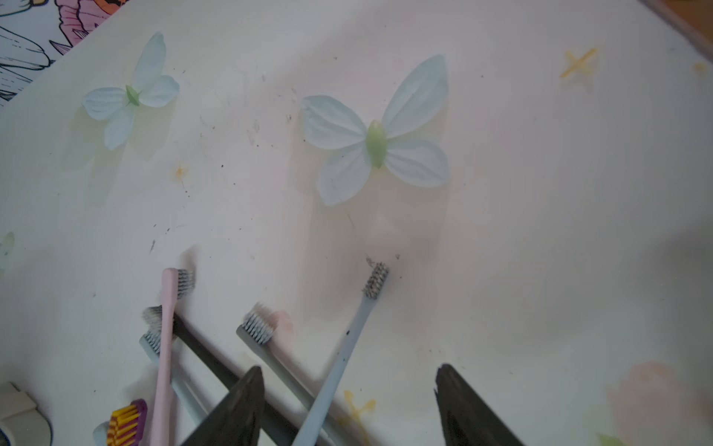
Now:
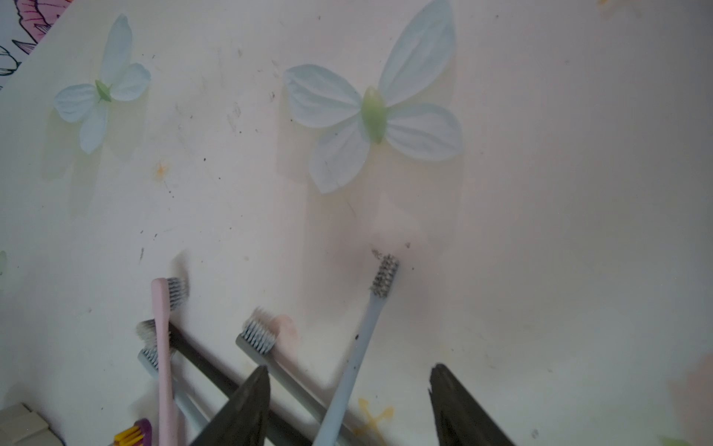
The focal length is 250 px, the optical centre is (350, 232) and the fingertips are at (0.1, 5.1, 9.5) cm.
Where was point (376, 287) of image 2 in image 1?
[368, 289]
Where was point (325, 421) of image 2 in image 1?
[312, 411]
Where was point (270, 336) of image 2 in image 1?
[269, 328]
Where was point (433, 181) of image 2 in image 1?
[423, 204]
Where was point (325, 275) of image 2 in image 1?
[323, 276]
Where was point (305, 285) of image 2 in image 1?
[304, 284]
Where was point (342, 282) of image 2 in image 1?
[338, 285]
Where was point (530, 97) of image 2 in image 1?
[506, 143]
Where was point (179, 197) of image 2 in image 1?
[195, 197]
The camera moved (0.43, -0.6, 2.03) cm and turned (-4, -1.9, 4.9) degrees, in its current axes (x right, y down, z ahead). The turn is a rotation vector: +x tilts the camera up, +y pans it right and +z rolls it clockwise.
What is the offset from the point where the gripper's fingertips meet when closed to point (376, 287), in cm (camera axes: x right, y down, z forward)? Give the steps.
In image 1: (368, 289)
Lens distortion: small
With the camera's turn undone = (368, 289) rotated by (4, 1.9, -4.9) degrees = (380, 269)
Disparity in y = 269 − 287 = -18 px
Pixels from centre = 269 − 232 = 37 px
Depth = (focal length × move down − pixels from centre × move ahead) / disparity = (250 × (-0.6) − 37 × 2.03) / (-18) = (-150 − 75.11) / (-18) = -225.11 / (-18) = 12.5 cm
Right of the camera ≈ 1.3 cm
Down from the camera ≈ 2.5 cm
From the fingertips = (right, down, depth) − fingertips = (1.3, 2.5, 12.5) − (0.1, 5.1, 9.5) = (1.2, -2.6, 3.0) cm
Between the fingers? no
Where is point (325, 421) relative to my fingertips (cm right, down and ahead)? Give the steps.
In image 1: (312, 411)
Lens distortion: small
With the camera's turn undone = (312, 411) rotated by (4, 1.9, -4.9) degrees = (336, 387)
Disparity in y = 387 − 421 = -34 px
Pixels from centre = 387 − 232 = 155 px
Depth = (focal length × move down − pixels from centre × move ahead) / disparity = (250 × (-0.6) − 155 × 2.03) / (-34) = (-150 − 314.65) / (-34) = -464.65 / (-34) = 13.7 cm
Right of the camera ≈ -1.3 cm
Down from the camera ≈ 9.7 cm
From the fingertips = (right, down, depth) − fingertips = (-1.3, 9.7, 13.7) − (0.1, 5.1, 9.5) = (-1.4, 4.6, 4.2) cm
Between the fingers? no
